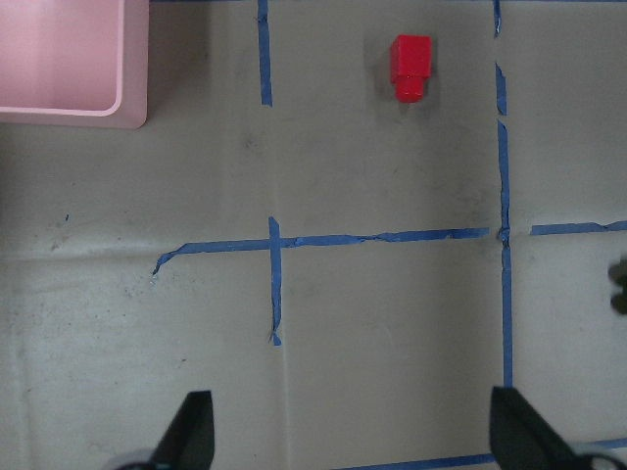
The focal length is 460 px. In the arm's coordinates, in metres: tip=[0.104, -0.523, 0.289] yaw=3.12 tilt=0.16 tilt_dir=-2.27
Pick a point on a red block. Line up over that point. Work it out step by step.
Red block: at (411, 68)
Going straight down, the gripper lands at: (299, 297)
Error right in the picture ≈ 0.106 m
Error up in the picture ≈ 0.214 m
Picture right, in the arm's axes = (cos(yaw), sin(yaw)) = (cos(3.12), sin(3.12)) = (-1.000, 0.022)
Picture up, in the arm's axes = (-sin(yaw), cos(yaw)) = (-0.022, -1.000)
Move = error right × picture right + error up × picture up = 0.106 × (-1.000, 0.022) + 0.214 × (-0.022, -1.000) = (-0.111, -0.212) m
New position = tip + move = (0.104, -0.523) + (-0.111, -0.212) = (-0.007, -0.735) m
Distance to move = √((-0.111)² + (-0.212)²) = 0.239 m
Lined up to begin with (within 0.02 m)? 0.239 ≥ 0.02, so no
